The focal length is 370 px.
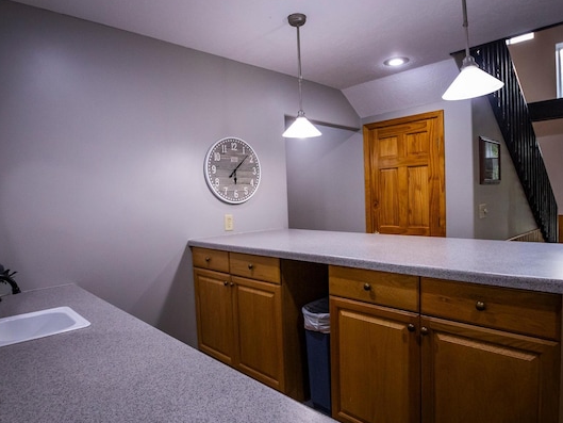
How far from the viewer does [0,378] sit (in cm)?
95

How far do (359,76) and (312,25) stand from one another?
3.71 feet

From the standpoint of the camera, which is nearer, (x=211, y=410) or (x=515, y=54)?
(x=211, y=410)

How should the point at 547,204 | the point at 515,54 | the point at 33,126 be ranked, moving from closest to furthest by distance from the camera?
the point at 33,126 → the point at 547,204 → the point at 515,54

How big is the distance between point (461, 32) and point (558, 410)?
2282mm

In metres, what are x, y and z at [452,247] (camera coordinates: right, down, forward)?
(0.86, 0.18, 1.79)

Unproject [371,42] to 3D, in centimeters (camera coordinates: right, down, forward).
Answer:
(64, -118, 255)

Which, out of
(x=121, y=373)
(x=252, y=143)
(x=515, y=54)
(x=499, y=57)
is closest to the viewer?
(x=121, y=373)

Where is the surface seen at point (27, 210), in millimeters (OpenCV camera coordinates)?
(-1340, -4, 1991)

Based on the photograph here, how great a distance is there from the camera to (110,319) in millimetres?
1376

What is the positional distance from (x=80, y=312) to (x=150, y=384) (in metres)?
0.82

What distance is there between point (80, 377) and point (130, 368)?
0.11 m

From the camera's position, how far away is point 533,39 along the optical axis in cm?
702

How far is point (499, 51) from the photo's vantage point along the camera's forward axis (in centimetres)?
351

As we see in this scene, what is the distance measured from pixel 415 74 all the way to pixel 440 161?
31.4 inches

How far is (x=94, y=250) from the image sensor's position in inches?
86.9

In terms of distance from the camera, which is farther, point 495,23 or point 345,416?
point 495,23

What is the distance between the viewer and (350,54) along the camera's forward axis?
2.77 m

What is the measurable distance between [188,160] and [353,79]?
68.2 inches

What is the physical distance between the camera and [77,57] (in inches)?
85.3

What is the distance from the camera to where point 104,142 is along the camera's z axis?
226 cm

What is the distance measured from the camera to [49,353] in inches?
42.9

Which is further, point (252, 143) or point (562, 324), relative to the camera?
point (252, 143)
